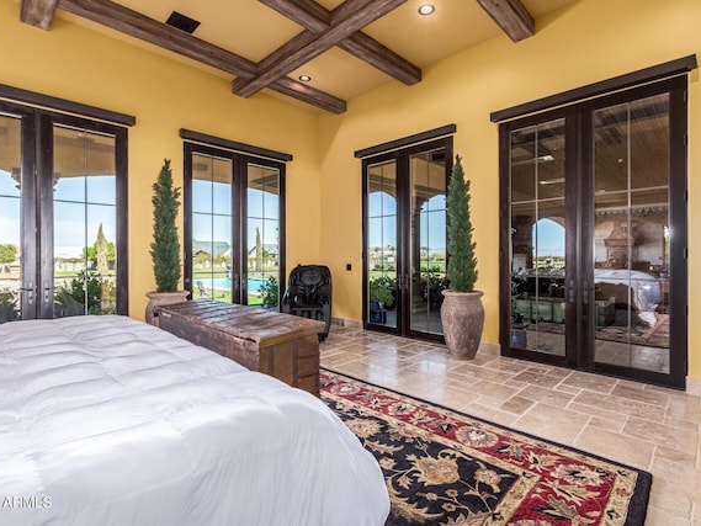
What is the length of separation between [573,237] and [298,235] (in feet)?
13.7

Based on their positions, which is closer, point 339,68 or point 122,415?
point 122,415

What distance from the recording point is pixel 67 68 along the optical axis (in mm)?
4251

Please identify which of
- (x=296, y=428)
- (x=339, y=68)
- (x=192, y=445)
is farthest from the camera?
(x=339, y=68)

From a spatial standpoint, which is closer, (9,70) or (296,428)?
(296,428)

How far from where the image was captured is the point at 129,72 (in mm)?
4691

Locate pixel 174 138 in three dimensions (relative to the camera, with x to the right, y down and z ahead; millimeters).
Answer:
(-2337, -1651, 5094)

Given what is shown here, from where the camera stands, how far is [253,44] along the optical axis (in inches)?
183

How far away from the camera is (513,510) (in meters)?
1.75

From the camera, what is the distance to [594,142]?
12.4 ft

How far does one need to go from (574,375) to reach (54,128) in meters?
6.06

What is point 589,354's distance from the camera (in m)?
3.80

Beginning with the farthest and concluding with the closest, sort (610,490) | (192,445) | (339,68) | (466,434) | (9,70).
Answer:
(339,68), (9,70), (466,434), (610,490), (192,445)

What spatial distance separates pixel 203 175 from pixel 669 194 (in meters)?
5.39

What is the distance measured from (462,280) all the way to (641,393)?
6.15 feet

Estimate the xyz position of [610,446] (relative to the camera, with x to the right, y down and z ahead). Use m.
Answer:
(1.61, 1.14, 2.32)

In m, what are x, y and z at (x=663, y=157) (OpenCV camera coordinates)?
(2.84, -0.96, 3.39)

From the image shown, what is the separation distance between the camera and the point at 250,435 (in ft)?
3.25

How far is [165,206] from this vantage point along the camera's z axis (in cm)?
472

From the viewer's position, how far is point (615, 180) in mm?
3674

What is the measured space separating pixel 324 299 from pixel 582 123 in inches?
149

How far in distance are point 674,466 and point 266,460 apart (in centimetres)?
240

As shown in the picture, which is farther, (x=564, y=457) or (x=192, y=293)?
(x=192, y=293)
